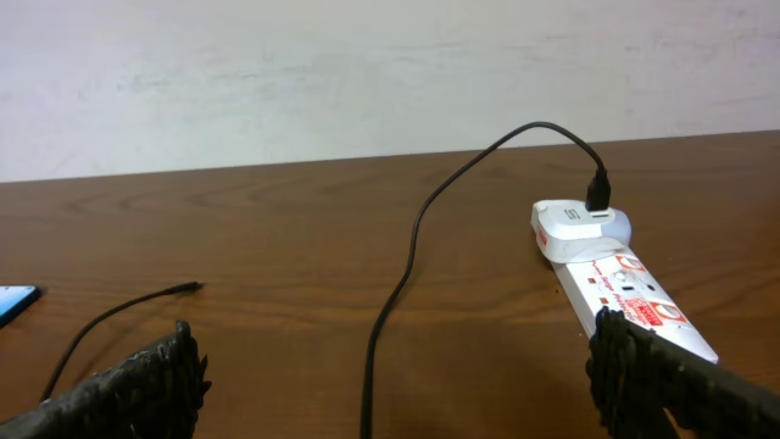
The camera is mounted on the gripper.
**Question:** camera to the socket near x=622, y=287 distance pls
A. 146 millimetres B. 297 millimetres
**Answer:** B

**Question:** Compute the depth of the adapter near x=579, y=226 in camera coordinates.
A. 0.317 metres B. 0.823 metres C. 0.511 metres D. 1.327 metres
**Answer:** A

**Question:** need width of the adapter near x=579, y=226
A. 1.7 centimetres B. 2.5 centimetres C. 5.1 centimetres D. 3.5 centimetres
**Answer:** C

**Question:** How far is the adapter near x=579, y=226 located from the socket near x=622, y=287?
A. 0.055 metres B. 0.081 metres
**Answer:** A

